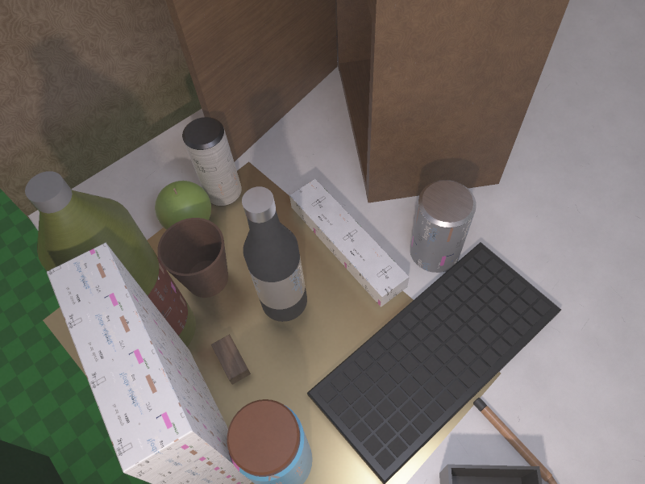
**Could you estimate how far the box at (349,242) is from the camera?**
Along the camera's viewing axis, the box at (349,242) is 72.2 centimetres out.

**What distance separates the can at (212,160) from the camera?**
The depth of the can at (212,160) is 70.6 centimetres.

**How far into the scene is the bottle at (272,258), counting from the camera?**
The camera is separated from the bottle at (272,258) by 57.5 centimetres.

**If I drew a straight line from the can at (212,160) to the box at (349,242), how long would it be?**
Measured in 3D, the distance from the can at (212,160) to the box at (349,242) is 20.4 centimetres.

